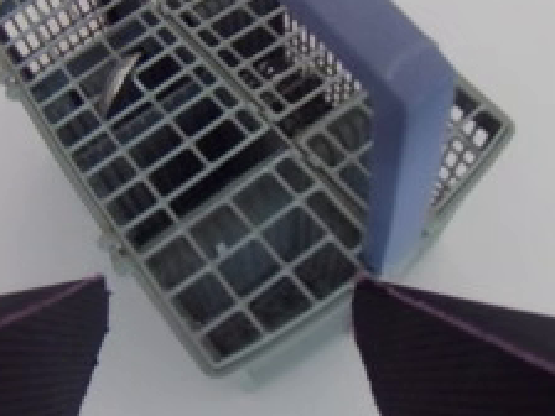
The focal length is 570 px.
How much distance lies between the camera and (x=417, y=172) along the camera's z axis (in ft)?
0.449

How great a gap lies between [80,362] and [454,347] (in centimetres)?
6.6

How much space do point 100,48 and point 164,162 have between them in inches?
2.76

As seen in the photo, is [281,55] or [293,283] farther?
[281,55]

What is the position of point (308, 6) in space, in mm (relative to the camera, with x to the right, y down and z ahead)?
(7, -43, 116)

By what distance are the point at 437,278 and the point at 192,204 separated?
0.164 m

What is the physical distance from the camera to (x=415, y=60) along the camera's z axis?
113mm

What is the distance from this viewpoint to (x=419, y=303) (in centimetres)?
9.0

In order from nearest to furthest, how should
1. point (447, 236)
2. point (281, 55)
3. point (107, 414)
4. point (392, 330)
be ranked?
point (392, 330)
point (281, 55)
point (107, 414)
point (447, 236)

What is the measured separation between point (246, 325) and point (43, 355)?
4.12 inches

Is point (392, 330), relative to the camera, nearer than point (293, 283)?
Yes

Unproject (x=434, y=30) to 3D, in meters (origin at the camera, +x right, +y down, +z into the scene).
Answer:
(0.114, -0.124, 0.377)

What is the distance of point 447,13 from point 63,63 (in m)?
0.280

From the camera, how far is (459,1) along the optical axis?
38.8cm

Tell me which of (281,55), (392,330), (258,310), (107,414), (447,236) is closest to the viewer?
(392,330)

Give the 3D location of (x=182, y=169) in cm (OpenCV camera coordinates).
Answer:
(-3.6, -1.4, 21.1)

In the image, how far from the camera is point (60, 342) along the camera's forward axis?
0.089 metres

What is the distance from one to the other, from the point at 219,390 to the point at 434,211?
156 mm

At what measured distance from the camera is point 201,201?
20.4 cm

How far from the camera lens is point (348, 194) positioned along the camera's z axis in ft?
0.646

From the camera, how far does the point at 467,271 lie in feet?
1.011

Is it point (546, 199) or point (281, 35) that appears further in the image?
point (546, 199)

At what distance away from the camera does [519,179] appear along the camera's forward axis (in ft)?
1.080
